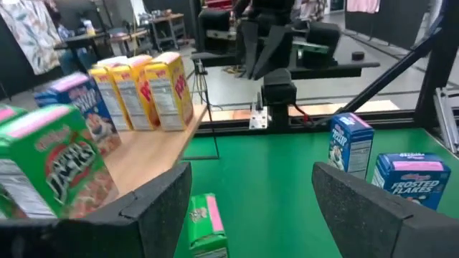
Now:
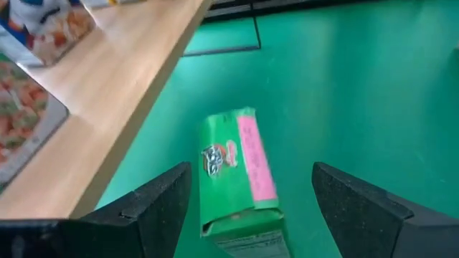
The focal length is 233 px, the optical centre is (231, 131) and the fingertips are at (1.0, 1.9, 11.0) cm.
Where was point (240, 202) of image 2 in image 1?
[207, 231]
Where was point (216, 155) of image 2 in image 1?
[196, 213]
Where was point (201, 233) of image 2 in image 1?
[190, 247]
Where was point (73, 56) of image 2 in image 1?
[109, 161]
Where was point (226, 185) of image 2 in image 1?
[201, 225]
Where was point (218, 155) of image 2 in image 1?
[197, 213]
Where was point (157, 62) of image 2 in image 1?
[166, 168]
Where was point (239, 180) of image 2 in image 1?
[207, 222]
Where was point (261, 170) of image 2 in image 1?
[217, 218]
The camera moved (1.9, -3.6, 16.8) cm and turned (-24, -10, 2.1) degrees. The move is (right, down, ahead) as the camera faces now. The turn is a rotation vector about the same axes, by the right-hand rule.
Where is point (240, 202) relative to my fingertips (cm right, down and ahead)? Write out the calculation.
Same point in image 1: (207, 231)
Lens distortion: small
With the camera's turn undone = (207, 231) rotated by (24, 10, -2.1) degrees = (250, 128)
Parallax in y = 128 - 202 = -74 px
Pixels from centre = 128 - 131 = -3 px
Depth = (focal length × move down - pixels from centre × move ahead) / parallax = (233 × (-3.6) - (-3) × 16.8) / (-74) = (-838.8 - (-50.4)) / (-74) = -788.4 / (-74) = 10.7 cm
Right of the camera = (x - centre x) × depth / focal length = (240 - 231) × 10.7 / 233 = 0.4 cm
Down from the camera = (y - centre y) × depth / focal length = (202 - 131) × 10.7 / 233 = 3.3 cm
Offset = (right, down, depth) - fingertips = (0.4, 3.3, 10.7) - (1.0, 1.9, 11.0) = (-0.6, 1.4, -0.3) cm
Is that point where the fingertips would close? maybe
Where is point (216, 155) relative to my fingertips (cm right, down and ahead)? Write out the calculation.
Same point in image 1: (196, 213)
Lens distortion: small
With the camera's turn undone = (196, 213) rotated by (24, 10, -2.1) degrees = (239, 112)
Parallax in y = 112 - 155 = -43 px
Pixels from centre = 112 - 131 = -19 px
Depth = (focal length × move down - pixels from centre × move ahead) / parallax = (233 × (-3.6) - (-19) × 16.8) / (-43) = (-838.8 - (-319.2)) / (-43) = -519.6 / (-43) = 12.1 cm
Right of the camera = (x - centre x) × depth / focal length = (216 - 231) × 12.1 / 233 = -0.8 cm
Down from the camera = (y - centre y) × depth / focal length = (155 - 131) × 12.1 / 233 = 1.2 cm
Offset = (right, down, depth) - fingertips = (-0.8, 1.2, 12.1) - (1.0, 1.9, 11.0) = (-1.8, -0.7, 1.1) cm
Is that point where the fingertips would close? maybe
